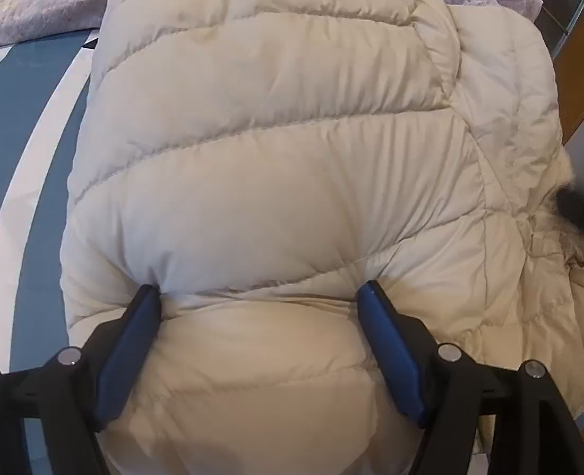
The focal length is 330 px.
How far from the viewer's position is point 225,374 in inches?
3.58

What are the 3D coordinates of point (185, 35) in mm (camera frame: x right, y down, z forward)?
(-36, -69, 92)

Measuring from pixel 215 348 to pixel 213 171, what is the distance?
0.054 m

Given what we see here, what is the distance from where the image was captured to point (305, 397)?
0.089 meters

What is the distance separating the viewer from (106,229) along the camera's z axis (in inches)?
3.61

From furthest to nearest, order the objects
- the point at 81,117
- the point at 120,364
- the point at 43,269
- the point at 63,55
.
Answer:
the point at 63,55
the point at 81,117
the point at 43,269
the point at 120,364

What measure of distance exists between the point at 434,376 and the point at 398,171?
6.8cm

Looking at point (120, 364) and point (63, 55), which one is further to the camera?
point (63, 55)

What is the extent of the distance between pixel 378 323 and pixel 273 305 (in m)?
0.034

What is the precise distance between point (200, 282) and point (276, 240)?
0.027m

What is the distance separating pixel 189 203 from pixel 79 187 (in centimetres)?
4.5

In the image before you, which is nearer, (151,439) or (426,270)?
(151,439)

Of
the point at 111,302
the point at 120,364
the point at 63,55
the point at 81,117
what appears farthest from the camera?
the point at 63,55

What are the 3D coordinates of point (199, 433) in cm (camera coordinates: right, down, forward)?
(-2.5, 5.8, 8.0)

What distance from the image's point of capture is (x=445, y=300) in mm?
114

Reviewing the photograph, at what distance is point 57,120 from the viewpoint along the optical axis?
19.5cm

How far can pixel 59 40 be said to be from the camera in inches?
10.04

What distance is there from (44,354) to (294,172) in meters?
0.143

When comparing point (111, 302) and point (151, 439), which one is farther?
point (111, 302)

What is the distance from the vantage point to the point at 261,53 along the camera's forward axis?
9.2cm

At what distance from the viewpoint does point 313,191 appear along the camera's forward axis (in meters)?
0.099

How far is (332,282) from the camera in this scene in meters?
0.111

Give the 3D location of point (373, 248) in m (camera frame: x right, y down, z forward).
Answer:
(0.029, 0.004, 0.114)
